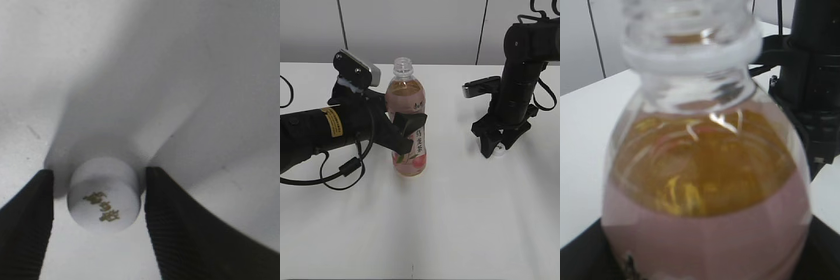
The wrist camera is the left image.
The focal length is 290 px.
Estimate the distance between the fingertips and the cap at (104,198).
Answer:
Around 1.9 centimeters to the cap at (104,198).
